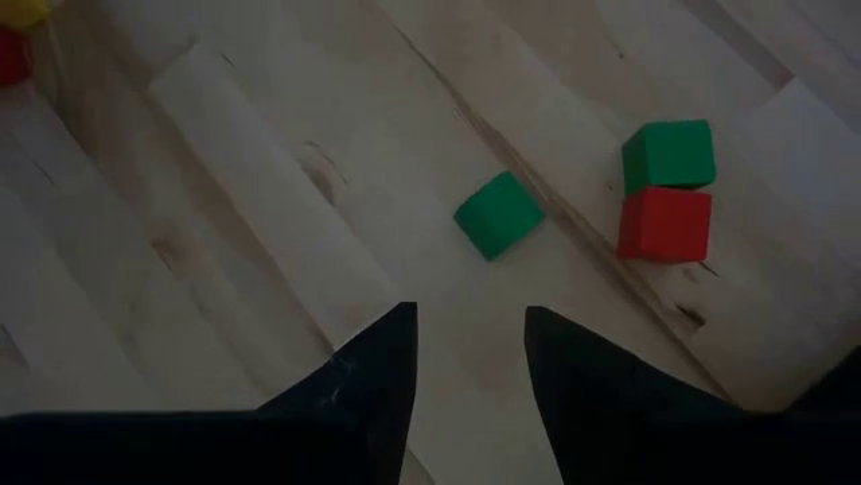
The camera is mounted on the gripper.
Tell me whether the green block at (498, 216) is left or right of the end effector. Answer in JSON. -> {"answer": "right"}
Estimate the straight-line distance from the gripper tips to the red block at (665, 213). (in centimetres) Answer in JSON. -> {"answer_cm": 13.1}
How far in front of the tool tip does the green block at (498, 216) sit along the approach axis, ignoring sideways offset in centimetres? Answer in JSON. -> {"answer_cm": 10.9}
